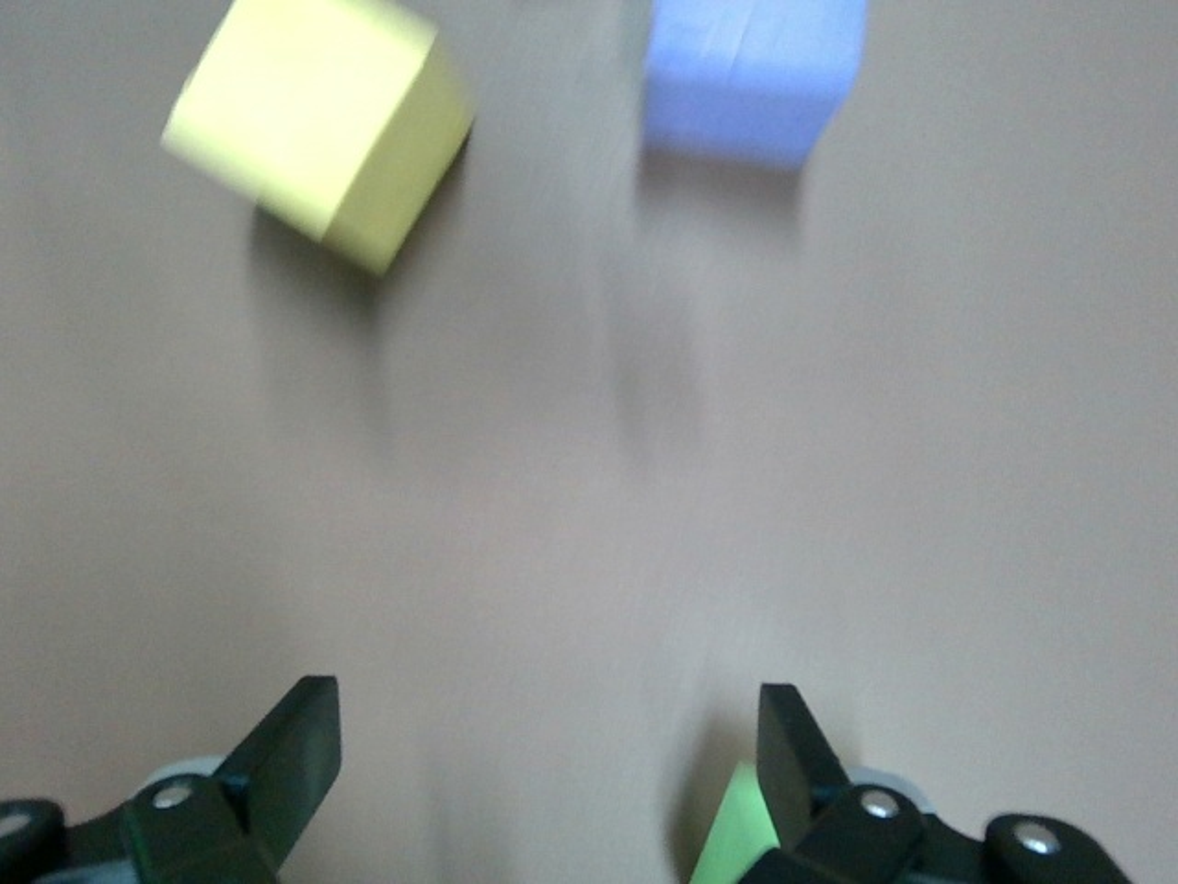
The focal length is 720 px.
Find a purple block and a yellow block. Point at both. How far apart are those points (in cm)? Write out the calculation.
Purple block: at (755, 76), depth ~ 21.2 cm
Yellow block: at (315, 129), depth ~ 21.4 cm
Offset in the image plane ~ 13.3 cm
Depth offset = 21.4 - 21.2 = 0.2 cm
Total distance = sqrt(offset in the image plane**2 + depth offset**2) = sqrt(13.3**2 + 0.2**2) = 13.3 cm
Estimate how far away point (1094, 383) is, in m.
0.268
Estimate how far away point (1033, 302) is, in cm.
26.8
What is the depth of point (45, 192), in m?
0.277
